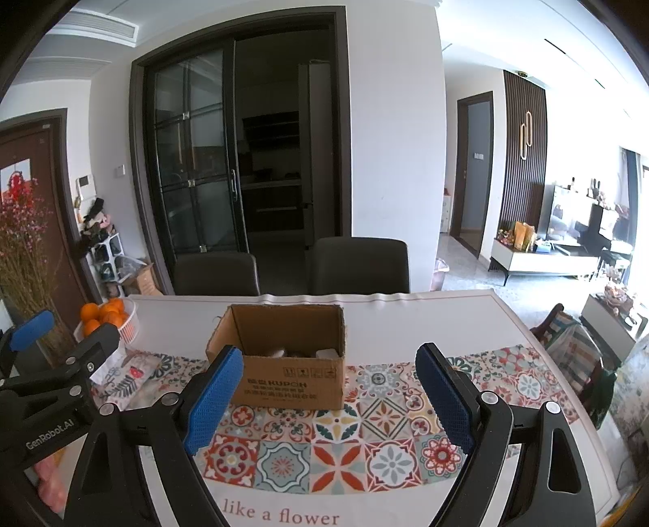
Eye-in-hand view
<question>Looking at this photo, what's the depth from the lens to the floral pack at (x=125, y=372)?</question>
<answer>Around 40.6 centimeters.</answer>
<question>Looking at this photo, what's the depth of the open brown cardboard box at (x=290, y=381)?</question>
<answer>Around 38.2 centimeters.</answer>
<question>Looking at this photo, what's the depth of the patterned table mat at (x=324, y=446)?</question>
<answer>Around 36.5 centimeters.</answer>
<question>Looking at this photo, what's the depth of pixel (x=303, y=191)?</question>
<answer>Around 167.8 centimeters.</answer>
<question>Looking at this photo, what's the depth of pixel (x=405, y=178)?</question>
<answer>Around 138.2 centimeters.</answer>
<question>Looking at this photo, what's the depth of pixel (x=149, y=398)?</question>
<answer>Around 41.7 centimeters.</answer>
